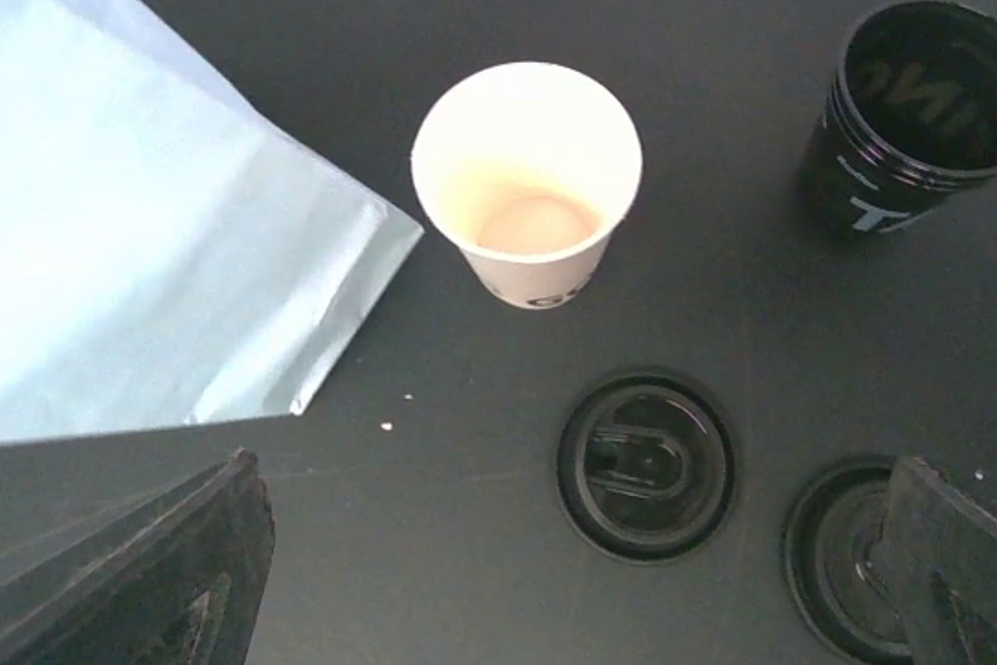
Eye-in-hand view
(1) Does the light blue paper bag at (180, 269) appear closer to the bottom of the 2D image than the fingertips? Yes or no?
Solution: No.
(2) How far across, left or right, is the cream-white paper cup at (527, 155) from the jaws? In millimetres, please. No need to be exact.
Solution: Close to 20 millimeters left.
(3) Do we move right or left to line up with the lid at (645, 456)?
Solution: The answer is right.
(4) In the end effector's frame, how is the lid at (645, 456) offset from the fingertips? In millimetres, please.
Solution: Go 35 millimeters right, 156 millimeters down and 182 millimeters forward.
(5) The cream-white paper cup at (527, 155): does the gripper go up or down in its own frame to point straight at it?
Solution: It's down in the gripper's frame.
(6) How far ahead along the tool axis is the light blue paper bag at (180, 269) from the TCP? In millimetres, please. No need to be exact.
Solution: Something like 119 millimeters.
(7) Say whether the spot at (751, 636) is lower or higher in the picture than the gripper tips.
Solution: In the picture, the spot at (751, 636) appears lower than the gripper tips.
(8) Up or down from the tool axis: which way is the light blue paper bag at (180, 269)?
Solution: Shift down.
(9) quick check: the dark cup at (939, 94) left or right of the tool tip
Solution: Looks like right.
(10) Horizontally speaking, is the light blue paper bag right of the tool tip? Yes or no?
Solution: no
